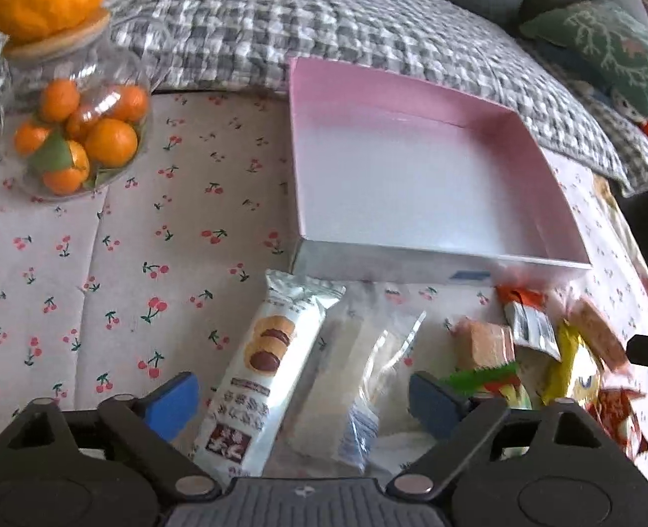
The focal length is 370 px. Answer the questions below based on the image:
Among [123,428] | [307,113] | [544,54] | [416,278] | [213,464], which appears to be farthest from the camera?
[544,54]

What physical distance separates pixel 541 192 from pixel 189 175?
0.318 metres

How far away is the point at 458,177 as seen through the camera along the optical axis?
0.323 m

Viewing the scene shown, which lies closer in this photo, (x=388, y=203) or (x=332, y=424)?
(x=332, y=424)

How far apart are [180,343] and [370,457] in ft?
0.402

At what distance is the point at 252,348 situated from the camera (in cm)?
18.1

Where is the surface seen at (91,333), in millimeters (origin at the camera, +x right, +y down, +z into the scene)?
(-137, 39, 186)

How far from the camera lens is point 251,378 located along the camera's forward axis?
0.170m

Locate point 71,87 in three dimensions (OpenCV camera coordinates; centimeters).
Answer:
(-17.1, -12.7, 19.2)

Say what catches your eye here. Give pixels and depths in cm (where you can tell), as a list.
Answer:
- empty pink box (411, 190): 29.8 cm
- white cookie pack (261, 370): 17.3 cm
- cherry-print tablecloth (106, 260): 21.3 cm
- clear wafer pack (356, 375)
- checked blanket (306, 25): 32.0 cm

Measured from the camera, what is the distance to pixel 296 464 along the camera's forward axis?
17.3 centimetres

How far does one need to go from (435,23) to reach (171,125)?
0.415 meters

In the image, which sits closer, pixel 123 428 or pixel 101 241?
pixel 123 428

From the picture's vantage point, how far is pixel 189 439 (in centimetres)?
16.7

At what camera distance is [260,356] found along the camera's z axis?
17.7 centimetres

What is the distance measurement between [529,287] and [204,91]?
1.106ft

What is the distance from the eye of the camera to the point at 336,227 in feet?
0.847

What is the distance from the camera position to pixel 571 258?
0.900 feet
